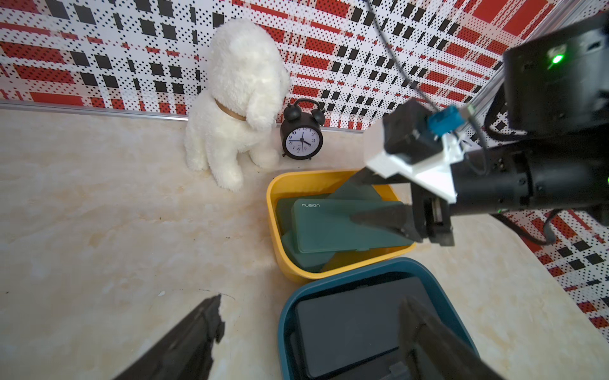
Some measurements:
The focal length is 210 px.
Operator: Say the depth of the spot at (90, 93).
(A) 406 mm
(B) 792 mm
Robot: A
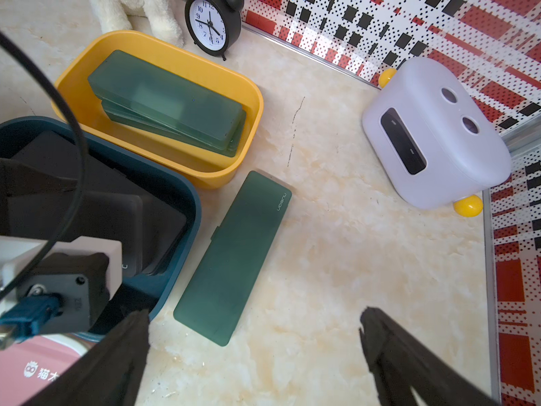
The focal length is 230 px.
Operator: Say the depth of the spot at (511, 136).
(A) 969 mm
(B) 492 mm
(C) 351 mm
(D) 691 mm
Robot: B
